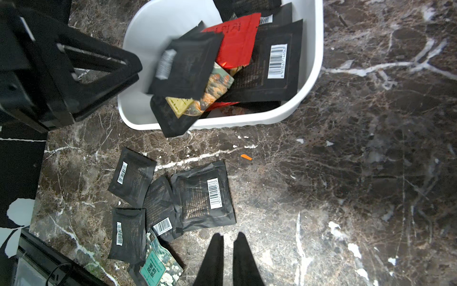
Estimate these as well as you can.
Hey, can you tell me whether the red sachet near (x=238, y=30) is to the left of the gripper? (Y/N) N
Can you tell if the black tea bag near (x=132, y=178) is to the right of your hand? (Y/N) N
Camera-relative depth: does the black tea bag near (x=132, y=178) move closer or farther to get to the red sachet? Closer
Please state whether the red sachet is down or up from the black tea bag near (x=132, y=178) in the image frame. Up
